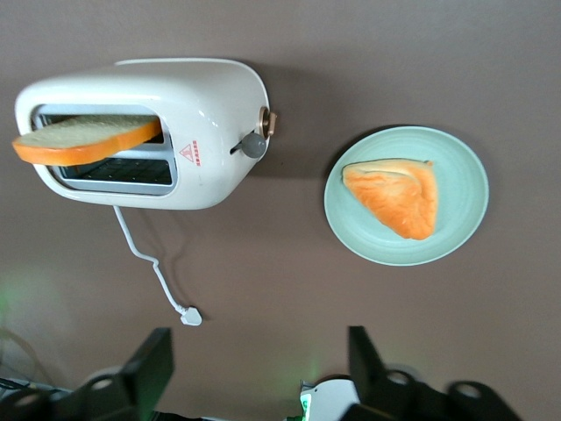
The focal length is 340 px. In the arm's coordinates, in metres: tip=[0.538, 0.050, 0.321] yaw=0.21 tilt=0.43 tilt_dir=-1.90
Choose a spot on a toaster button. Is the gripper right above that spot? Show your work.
Toaster button: at (255, 143)
Spot straight below the gripper: (333, 134)
Gap right in the picture: about -0.062 m
Gap up in the picture: about 0.026 m, after correcting for the viewing angle (in raw pixels, the point is below the landing spot)
Picture right, in the arm's axes = (cos(yaw), sin(yaw)) = (cos(0.21), sin(0.21)) = (0.978, 0.208)
Picture up, in the arm's axes = (-sin(yaw), cos(yaw)) = (-0.208, 0.978)
Move = gap right * picture right + gap up * picture up = -0.062 * (0.978, 0.208) + 0.026 * (-0.208, 0.978) = (-0.066, 0.013) m
New position = tip + move = (0.538, 0.050) + (-0.066, 0.013) = (0.472, 0.063) m
Distance to move = sqrt((-0.066)^2 + 0.013^2) = 0.067 m
Lined up (within 0.02 m)? 0.067 >= 0.02, so no
